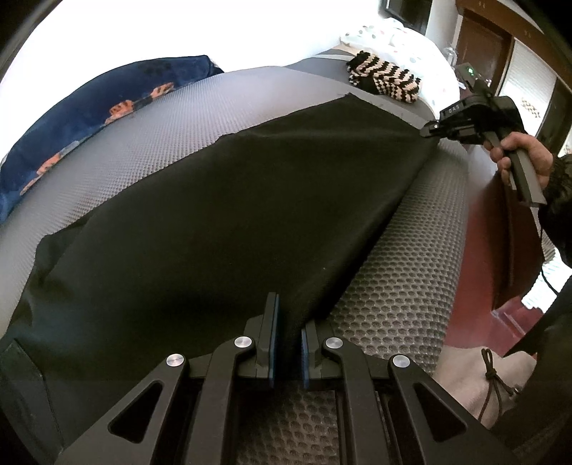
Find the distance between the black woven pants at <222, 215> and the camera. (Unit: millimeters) I'd say 155 millimeters.
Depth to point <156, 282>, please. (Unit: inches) The camera is 4.7 inches from point <156, 282>.
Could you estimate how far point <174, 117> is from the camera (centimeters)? That's 28.6 centimeters.
